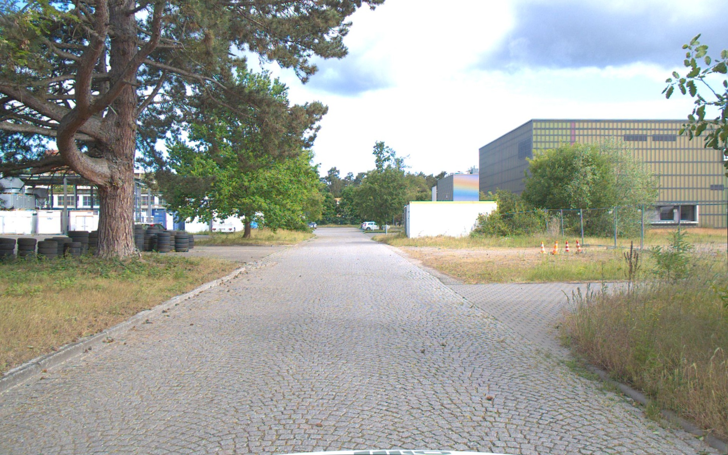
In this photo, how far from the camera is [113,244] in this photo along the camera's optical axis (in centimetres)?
1693

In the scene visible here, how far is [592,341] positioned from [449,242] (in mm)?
31023

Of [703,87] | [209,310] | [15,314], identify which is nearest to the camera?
[703,87]

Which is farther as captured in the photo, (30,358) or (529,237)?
(529,237)

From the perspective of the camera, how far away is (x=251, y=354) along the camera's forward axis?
7.15 metres

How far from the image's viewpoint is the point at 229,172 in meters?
40.1

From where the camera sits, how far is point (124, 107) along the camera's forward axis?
1685cm

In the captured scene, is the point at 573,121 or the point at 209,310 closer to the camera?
the point at 209,310

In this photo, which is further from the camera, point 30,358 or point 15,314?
point 15,314

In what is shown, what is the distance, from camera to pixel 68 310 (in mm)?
8639

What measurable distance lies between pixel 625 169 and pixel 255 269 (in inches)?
1233

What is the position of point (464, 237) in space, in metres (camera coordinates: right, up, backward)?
(6.27, -0.84, -40.76)

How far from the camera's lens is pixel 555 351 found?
7329 mm

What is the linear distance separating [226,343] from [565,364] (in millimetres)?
4153

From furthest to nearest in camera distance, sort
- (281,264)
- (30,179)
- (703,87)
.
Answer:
(281,264) > (30,179) > (703,87)

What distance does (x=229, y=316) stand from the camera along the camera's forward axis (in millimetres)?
10125

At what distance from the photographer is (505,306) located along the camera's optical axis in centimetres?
1127

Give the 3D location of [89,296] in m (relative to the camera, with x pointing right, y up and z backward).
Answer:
(-4.82, -1.19, -10.53)

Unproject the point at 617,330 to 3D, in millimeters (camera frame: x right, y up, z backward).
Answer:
(2762, -1129, -6833)

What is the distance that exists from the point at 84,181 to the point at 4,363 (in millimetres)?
14496

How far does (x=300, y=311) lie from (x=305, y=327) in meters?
1.45

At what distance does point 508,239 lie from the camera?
36939 mm

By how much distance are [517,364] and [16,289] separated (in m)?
8.42
